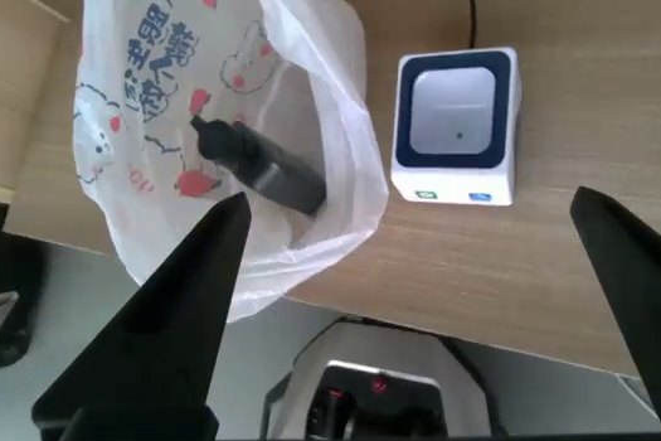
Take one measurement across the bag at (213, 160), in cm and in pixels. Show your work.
True size: about 23.4 cm
Endpoints: (76, 160), (379, 160)
Size in pixels = 379 - 76 = 303 px
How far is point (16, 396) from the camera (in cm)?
144.9
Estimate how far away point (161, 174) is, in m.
0.403
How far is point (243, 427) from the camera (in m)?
1.200
